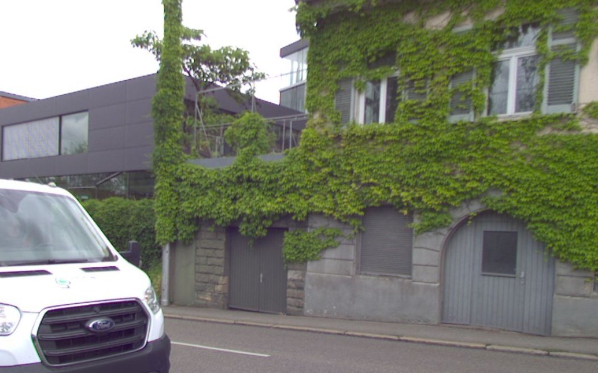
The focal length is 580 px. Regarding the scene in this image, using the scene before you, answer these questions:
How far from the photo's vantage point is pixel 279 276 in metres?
14.0

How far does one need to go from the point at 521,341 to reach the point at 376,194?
3.99 meters

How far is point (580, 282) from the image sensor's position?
33.5 feet

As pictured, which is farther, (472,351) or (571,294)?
(571,294)

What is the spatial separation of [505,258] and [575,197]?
159 centimetres

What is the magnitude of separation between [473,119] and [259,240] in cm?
567

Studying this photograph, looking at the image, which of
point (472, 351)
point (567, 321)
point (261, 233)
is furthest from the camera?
point (261, 233)

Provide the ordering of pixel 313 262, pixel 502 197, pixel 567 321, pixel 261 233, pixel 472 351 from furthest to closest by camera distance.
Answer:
pixel 261 233 > pixel 313 262 > pixel 502 197 > pixel 567 321 > pixel 472 351

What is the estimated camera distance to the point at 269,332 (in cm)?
1096

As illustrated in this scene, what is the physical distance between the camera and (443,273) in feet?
38.1

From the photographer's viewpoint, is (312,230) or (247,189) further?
(247,189)

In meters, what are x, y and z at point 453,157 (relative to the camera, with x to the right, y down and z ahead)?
(2.88, -0.51, 11.53)

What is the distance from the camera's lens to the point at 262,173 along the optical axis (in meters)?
13.8

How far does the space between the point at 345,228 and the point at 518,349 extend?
4.61 metres

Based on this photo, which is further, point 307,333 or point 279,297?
point 279,297

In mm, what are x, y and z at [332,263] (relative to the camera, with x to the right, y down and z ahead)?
(728, 1675, 12901)

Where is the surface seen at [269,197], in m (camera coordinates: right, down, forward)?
(-0.72, 0.25, 13.70)

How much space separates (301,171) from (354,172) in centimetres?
130

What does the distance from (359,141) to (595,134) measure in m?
4.31

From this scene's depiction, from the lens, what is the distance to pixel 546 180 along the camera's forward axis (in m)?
10.6

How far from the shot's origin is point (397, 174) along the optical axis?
39.6 feet

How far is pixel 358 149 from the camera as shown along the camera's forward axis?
12735 mm

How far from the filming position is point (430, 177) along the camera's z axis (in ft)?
38.3
